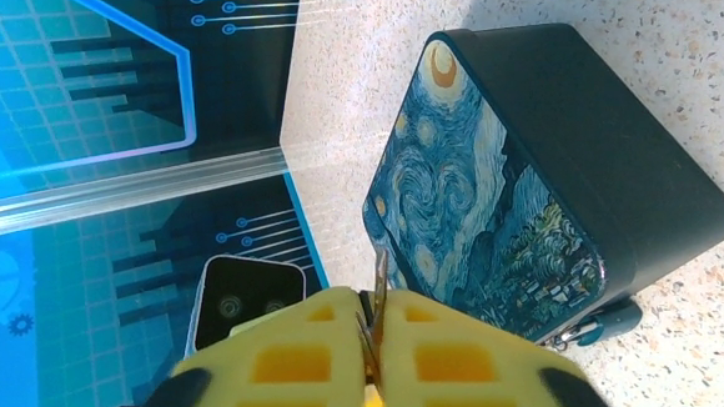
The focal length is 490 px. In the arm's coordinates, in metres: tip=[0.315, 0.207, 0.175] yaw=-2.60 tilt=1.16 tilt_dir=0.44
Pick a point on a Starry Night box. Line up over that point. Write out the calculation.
Starry Night box: at (502, 206)
Spot straight below the gripper: right of the image
Offset right in the image: about -0.070 m
Offset up in the image: about -0.031 m
Image right, in the arm's axes = (cos(yaw), sin(yaw)) = (cos(-2.60), sin(-2.60)) = (-0.857, -0.516)
Image up, in the arm's axes = (-sin(yaw), cos(yaw)) = (0.516, -0.857)
Move = offset right * image right + offset up * image up = -0.070 * (-0.857, -0.516) + (-0.031) * (0.516, -0.857) = (0.044, 0.063) m
Target = tip + move = (0.315, 0.207) + (0.044, 0.063) = (0.359, 0.270) m
Distance to move = sqrt(0.044^2 + 0.063^2) = 0.077 m
Lined up to begin with (within 0.02 m)? 0.077 >= 0.02, so no
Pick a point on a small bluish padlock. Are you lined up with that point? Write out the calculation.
Small bluish padlock: at (604, 321)
Spot straight below the gripper: right of the image
Offset right in the image: about -0.054 m
Offset up in the image: about -0.096 m
Image right, in the arm's axes = (cos(yaw), sin(yaw)) = (cos(-2.60), sin(-2.60)) = (-0.857, -0.516)
Image up, in the arm's axes = (-sin(yaw), cos(yaw)) = (0.516, -0.857)
Move = offset right * image right + offset up * image up = -0.054 * (-0.857, -0.516) + (-0.096) * (0.516, -0.857) = (-0.003, 0.110) m
Target = tip + move = (0.315, 0.207) + (-0.003, 0.110) = (0.312, 0.317) m
Distance to move = sqrt((-0.003)^2 + 0.110^2) = 0.110 m
Lined up (within 0.02 m)? 0.110 >= 0.02, so no
